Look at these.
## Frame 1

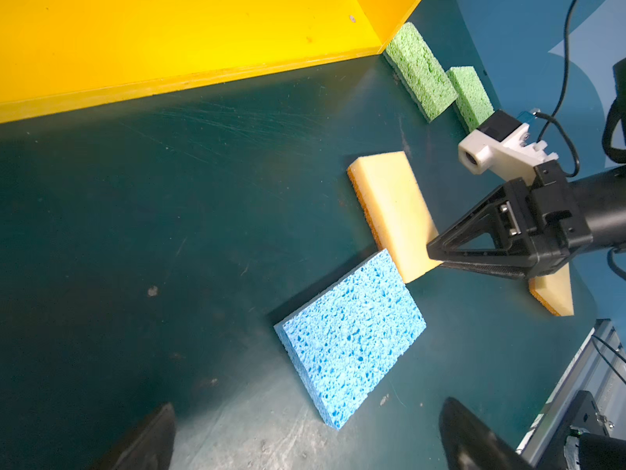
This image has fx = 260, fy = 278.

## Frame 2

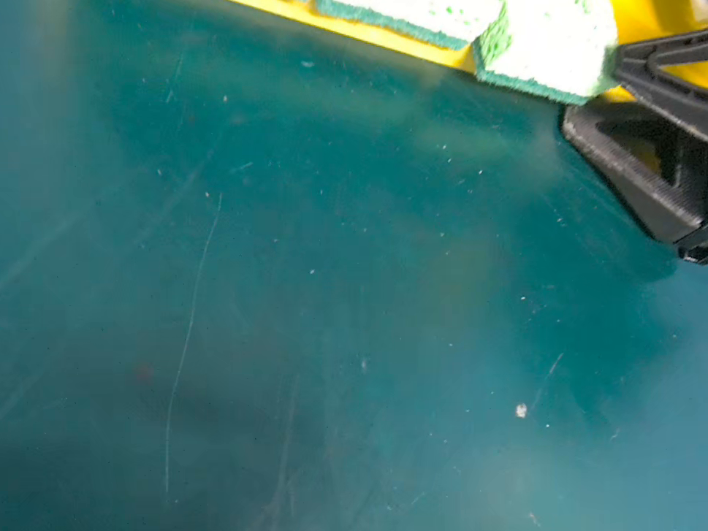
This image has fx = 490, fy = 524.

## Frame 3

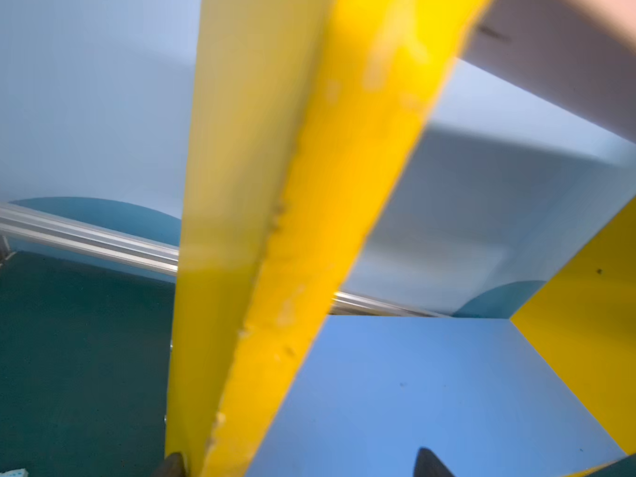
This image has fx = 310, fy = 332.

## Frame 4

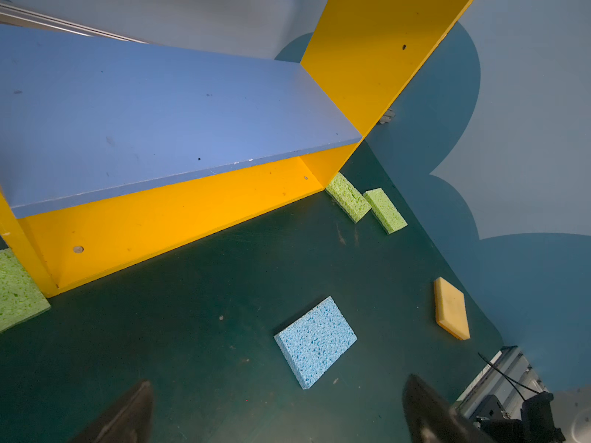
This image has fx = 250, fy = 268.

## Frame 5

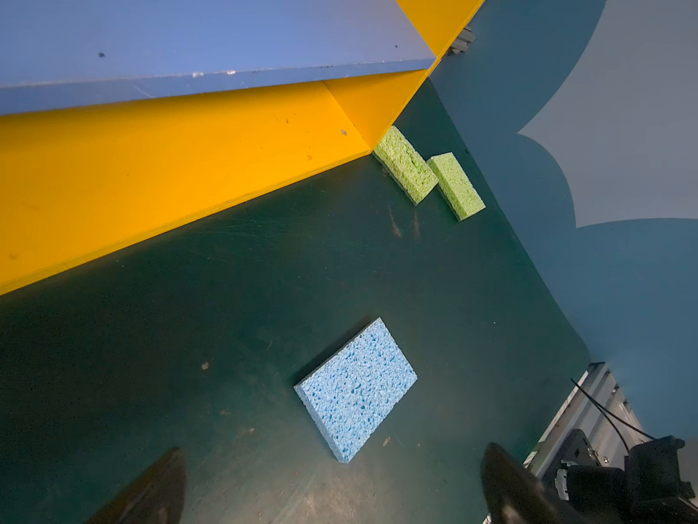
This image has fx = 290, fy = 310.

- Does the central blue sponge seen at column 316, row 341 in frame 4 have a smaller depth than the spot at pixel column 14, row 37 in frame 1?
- No.
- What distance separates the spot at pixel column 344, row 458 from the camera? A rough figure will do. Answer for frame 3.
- About 0.24 meters.
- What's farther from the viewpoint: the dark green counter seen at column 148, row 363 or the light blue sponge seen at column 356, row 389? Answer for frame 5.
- The light blue sponge.
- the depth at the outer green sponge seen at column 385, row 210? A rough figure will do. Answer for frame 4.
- About 0.63 meters.
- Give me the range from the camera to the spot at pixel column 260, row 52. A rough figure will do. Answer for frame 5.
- About 0.19 meters.
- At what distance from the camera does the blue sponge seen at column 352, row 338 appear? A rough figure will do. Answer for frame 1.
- About 0.19 meters.
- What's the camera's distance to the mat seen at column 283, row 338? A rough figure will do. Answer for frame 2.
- About 0.15 meters.
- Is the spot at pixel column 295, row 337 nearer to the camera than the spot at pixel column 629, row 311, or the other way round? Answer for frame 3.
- The spot at pixel column 295, row 337.
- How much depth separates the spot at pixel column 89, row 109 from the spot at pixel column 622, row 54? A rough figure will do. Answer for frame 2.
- About 0.09 meters.
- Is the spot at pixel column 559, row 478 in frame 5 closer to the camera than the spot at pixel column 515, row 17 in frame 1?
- Yes.
